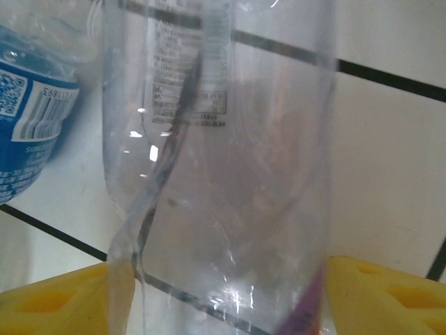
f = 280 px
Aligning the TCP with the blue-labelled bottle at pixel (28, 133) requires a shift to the left.
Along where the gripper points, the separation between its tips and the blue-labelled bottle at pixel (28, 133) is 12 mm.
